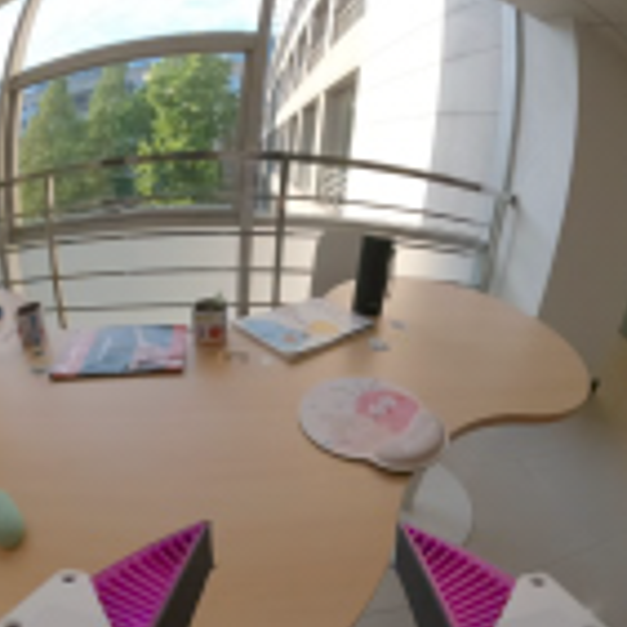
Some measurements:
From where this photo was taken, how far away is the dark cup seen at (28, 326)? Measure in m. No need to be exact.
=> About 0.70 meters
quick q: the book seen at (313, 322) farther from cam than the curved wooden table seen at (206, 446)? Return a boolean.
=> True
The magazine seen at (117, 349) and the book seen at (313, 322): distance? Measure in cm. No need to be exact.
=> About 44 centimeters
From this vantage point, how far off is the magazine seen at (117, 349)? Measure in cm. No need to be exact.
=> About 72 centimeters
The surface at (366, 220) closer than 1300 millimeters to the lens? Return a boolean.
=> False
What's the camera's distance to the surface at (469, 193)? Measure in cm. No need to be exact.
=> About 220 centimeters
